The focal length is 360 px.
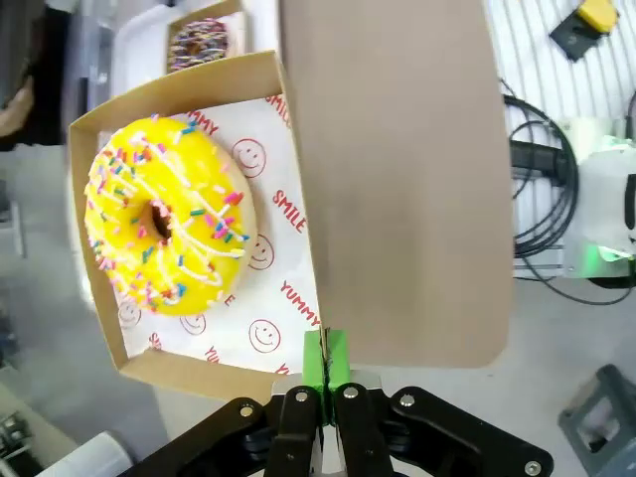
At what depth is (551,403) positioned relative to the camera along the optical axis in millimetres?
1091

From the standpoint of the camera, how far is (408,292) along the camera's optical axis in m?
0.41

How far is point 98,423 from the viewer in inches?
91.73

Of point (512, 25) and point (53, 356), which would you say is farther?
point (53, 356)

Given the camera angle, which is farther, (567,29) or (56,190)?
(56,190)

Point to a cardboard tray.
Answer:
(289, 130)

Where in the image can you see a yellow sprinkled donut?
[164,232]

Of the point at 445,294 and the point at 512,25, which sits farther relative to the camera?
the point at 512,25

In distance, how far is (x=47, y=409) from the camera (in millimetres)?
2787

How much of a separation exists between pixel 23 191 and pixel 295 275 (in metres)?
3.23

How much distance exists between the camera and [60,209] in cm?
205.5

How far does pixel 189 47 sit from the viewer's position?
1.322 feet

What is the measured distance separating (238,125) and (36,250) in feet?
10.03

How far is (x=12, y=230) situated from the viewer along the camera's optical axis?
2316 millimetres

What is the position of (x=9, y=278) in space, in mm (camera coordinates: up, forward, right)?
(-353, 2580, -3021)

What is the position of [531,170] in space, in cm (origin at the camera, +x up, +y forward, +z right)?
(10.0, 42.9, 29.5)

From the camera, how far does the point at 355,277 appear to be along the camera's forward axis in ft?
1.39

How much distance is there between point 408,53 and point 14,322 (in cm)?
412.8

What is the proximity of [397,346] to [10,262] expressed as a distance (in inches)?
144.48
